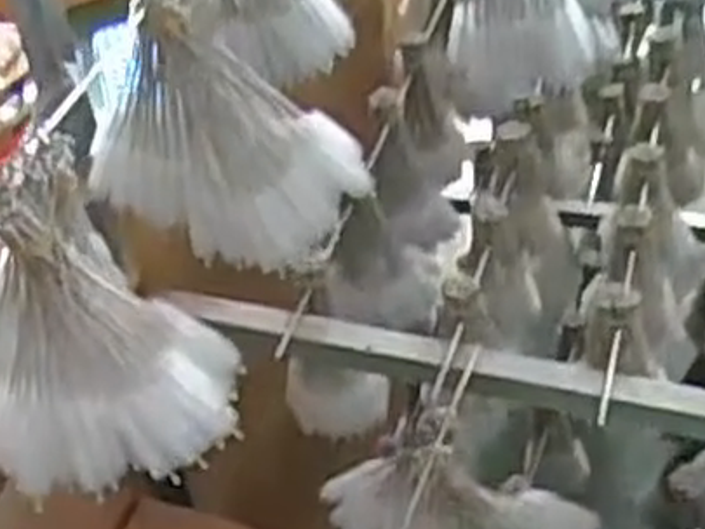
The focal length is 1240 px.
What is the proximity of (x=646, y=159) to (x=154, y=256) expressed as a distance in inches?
18.62

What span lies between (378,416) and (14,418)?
527 millimetres

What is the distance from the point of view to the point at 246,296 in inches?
45.16

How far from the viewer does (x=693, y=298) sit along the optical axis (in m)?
1.699

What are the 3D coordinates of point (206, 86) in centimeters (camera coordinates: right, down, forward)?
(-9.8, -12.0, 82.7)

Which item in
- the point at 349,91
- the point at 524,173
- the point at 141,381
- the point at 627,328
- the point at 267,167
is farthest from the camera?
the point at 349,91

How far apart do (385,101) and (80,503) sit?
50.2 cm

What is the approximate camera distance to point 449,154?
143.7cm

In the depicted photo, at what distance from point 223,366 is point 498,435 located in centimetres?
96.6

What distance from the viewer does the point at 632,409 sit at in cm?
103.7

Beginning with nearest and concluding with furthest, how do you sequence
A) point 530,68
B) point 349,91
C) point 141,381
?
1. point 141,381
2. point 530,68
3. point 349,91

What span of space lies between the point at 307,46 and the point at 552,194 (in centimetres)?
46.8

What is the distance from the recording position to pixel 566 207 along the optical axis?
1272mm

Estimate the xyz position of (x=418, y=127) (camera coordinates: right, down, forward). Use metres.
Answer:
(0.072, -0.148, 1.341)

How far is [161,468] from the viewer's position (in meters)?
0.736

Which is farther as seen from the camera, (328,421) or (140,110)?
(328,421)

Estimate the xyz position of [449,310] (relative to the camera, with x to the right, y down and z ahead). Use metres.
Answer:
(0.084, 0.040, 1.077)

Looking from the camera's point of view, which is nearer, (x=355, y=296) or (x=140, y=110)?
(x=140, y=110)

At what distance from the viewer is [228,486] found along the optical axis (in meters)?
1.409

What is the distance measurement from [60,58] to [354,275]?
410 mm

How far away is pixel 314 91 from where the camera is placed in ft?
4.762

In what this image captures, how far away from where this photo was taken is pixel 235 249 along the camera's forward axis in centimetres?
87.7

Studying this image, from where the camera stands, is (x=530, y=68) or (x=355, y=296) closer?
(x=530, y=68)
